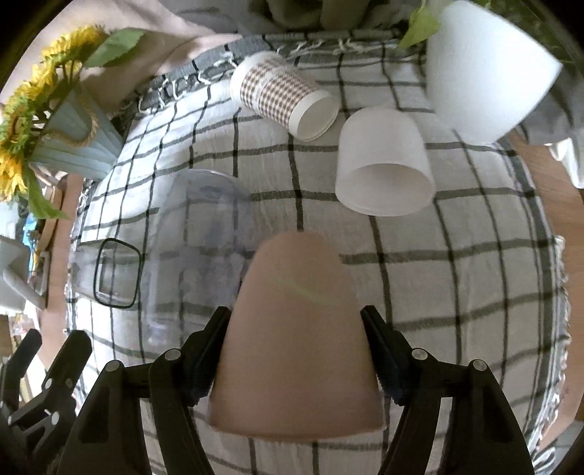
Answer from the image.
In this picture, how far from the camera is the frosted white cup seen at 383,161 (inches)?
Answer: 4.3
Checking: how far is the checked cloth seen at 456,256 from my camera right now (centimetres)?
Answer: 14.7
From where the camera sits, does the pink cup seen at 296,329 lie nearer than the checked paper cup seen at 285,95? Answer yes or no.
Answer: Yes.
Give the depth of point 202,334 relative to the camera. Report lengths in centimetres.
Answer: 8.5
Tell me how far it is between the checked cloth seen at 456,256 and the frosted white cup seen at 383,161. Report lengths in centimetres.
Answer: 10.4
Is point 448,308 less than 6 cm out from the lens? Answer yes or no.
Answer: No.
